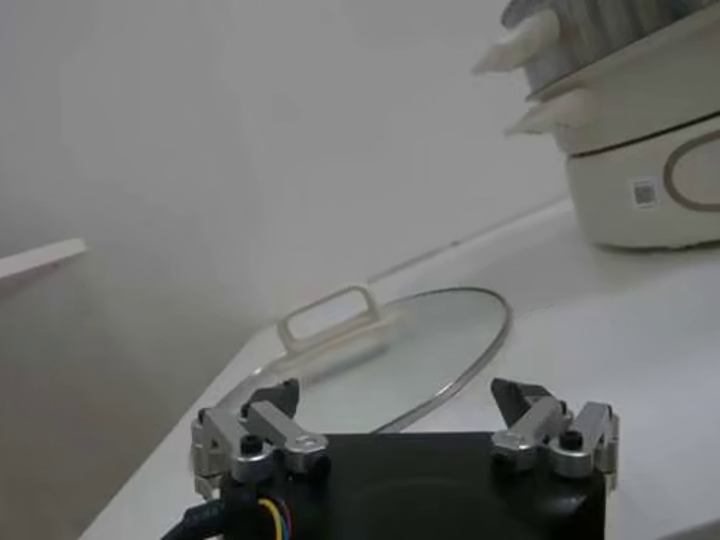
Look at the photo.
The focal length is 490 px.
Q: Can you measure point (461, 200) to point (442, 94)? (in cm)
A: 15.4
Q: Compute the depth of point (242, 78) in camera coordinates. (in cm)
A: 70.3
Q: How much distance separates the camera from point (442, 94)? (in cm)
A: 69.8
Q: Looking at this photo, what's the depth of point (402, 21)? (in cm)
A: 68.0
